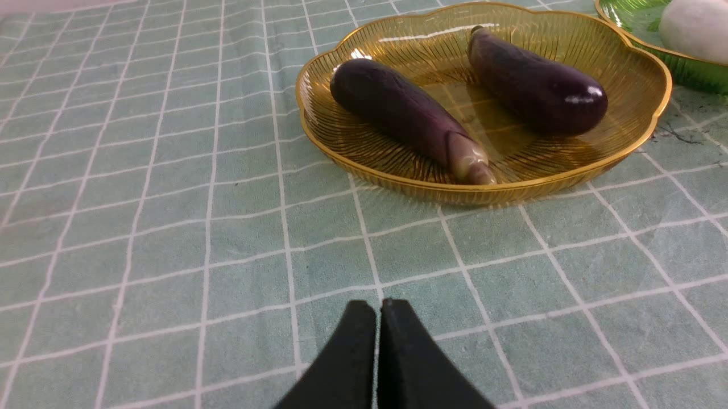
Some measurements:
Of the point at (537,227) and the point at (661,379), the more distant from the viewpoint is the point at (537,227).
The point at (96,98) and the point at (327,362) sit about 0.470 m from each other.
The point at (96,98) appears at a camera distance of 0.471 m.
